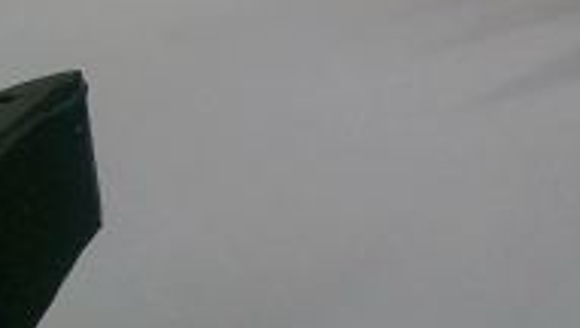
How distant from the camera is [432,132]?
0.889 ft

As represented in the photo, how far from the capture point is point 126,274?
23.7cm

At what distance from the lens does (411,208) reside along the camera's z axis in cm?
24.3

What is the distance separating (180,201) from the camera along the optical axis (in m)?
0.26

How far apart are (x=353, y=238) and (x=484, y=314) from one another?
0.170 ft

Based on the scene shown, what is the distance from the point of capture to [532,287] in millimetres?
213

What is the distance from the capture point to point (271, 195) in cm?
25.6

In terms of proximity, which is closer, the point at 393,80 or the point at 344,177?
the point at 344,177

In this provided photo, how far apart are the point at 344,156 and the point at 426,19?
0.352 ft

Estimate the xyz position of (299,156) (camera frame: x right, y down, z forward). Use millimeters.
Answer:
(4, -3, 269)

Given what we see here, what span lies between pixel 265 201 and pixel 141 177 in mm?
54

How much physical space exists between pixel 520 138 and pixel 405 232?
6.8cm

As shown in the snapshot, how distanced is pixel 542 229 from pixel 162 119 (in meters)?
0.17

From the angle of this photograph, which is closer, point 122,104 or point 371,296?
point 371,296

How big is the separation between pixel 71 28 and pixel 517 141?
240 millimetres

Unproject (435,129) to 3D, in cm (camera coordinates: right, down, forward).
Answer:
(6.1, -1.5, 27.2)

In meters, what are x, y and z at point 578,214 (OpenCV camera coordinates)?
(0.104, 0.018, 0.232)

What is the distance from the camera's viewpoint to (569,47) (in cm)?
30.1

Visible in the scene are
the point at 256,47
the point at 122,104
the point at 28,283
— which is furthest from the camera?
the point at 256,47

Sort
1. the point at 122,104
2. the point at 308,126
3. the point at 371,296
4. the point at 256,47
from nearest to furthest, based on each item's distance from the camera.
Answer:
the point at 371,296 < the point at 308,126 < the point at 122,104 < the point at 256,47

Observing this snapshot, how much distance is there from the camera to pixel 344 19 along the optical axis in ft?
1.11

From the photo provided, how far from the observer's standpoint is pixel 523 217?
0.23 metres
